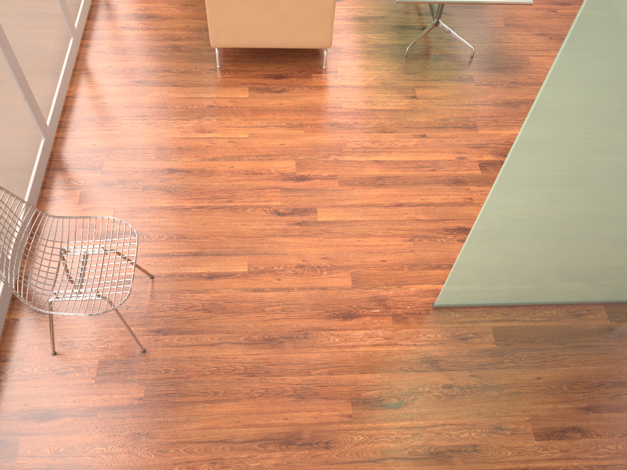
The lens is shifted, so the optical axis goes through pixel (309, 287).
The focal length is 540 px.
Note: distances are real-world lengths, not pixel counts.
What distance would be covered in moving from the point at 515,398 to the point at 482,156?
170 centimetres

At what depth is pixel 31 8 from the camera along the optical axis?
10.5 feet

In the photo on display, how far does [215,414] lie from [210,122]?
2045mm

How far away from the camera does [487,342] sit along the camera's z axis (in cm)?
288

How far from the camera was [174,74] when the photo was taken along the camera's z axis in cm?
390

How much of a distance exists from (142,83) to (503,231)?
2769mm

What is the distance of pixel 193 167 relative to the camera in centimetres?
344

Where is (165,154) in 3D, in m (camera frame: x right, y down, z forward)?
(-0.93, -0.86, 3.49)

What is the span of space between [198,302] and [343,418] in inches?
39.2

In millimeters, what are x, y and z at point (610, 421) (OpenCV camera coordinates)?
(1497, 666, 2686)

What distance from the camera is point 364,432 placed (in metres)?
2.59

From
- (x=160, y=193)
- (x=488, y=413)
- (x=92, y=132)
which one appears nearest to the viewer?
(x=488, y=413)

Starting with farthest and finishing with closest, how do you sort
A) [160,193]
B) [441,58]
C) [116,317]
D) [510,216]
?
[441,58] → [160,193] → [116,317] → [510,216]

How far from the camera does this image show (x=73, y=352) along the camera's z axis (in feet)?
8.98

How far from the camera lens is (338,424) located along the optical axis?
2607mm

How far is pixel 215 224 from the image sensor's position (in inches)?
126

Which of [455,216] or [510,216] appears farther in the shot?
[455,216]

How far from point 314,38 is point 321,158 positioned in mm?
946

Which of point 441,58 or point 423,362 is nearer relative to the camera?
point 423,362

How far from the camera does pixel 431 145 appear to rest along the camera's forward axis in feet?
12.0

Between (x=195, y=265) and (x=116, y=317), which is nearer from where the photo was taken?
(x=116, y=317)

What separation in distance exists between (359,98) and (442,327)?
1871 mm

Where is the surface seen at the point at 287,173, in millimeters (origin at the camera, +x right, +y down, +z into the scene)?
(-141, -728, 3452)
